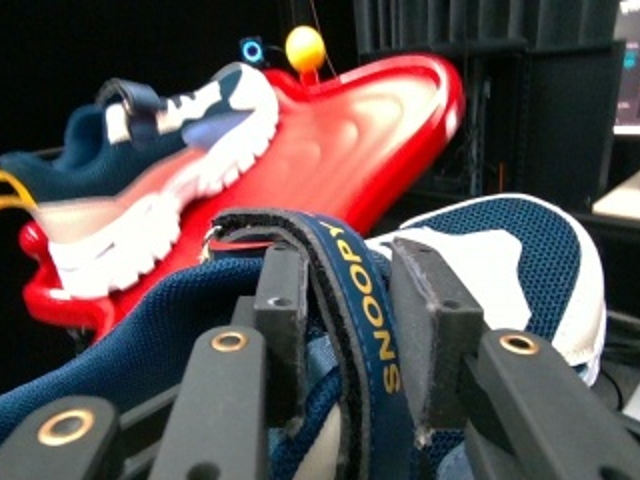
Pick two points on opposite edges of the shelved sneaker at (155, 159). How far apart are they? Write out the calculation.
Real span ≈ 19.9 cm
Opposite edges: (46, 232), (269, 83)
Span in the image = sqrt((269 - 46)^2 + (232 - 83)^2) = 268 px
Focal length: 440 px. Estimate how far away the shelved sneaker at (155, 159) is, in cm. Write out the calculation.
Distance = focal length * real span / span in the image = 440 * 19.9 / 268 = 32.7 cm
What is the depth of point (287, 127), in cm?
35.6
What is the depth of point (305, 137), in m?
0.333
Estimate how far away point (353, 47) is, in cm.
163.8
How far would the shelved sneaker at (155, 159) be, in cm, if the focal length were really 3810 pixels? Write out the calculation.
Distance = focal length * real span / span in the image = 3810 * 19.9 / 268 = 282.9 cm
